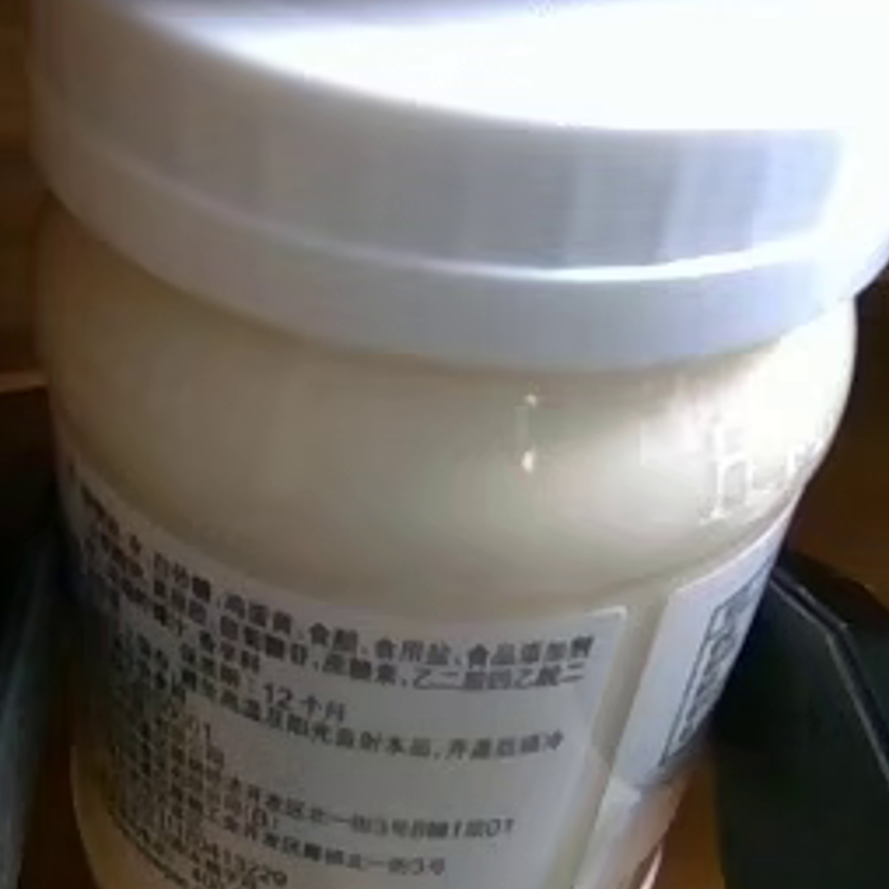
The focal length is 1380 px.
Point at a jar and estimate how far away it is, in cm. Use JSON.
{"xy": [460, 376], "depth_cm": 6.4}
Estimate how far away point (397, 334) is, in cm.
6.2
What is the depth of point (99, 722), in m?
0.093
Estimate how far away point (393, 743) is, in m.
0.078
